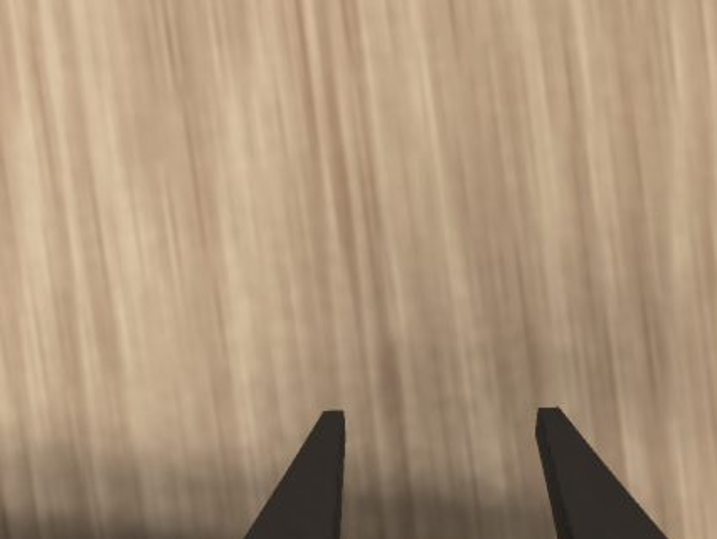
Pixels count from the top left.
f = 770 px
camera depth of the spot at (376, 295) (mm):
191
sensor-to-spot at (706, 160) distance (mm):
181
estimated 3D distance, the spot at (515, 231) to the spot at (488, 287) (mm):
15
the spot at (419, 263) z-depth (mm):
189
